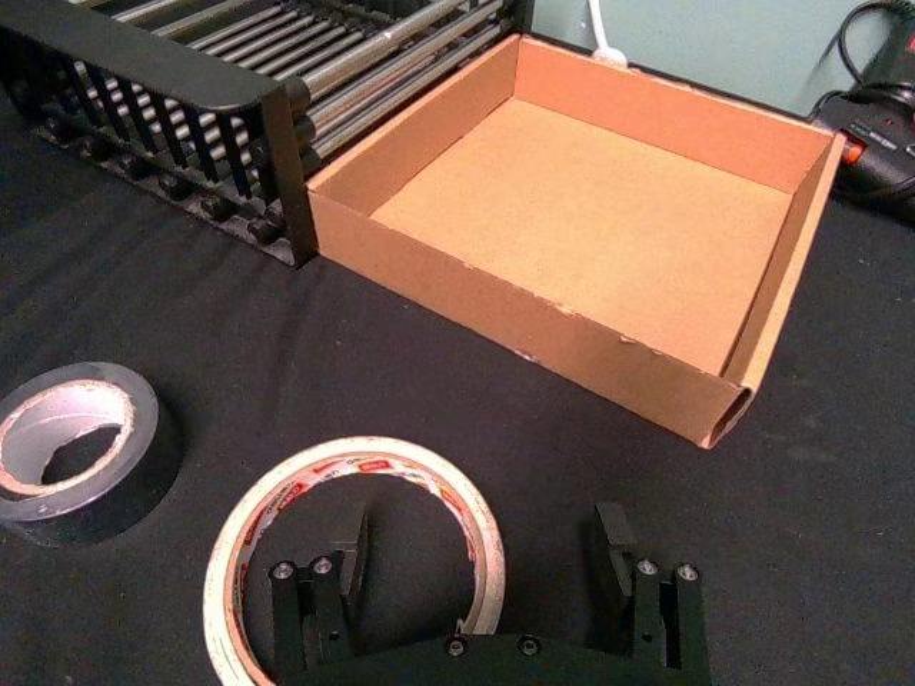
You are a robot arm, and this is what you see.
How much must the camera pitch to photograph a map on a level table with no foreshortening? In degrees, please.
39
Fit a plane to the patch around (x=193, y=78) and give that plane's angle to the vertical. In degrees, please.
89
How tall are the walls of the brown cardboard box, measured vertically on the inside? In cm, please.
3.8
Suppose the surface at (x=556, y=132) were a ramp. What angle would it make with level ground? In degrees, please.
1
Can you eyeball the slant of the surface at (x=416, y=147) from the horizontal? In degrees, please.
89
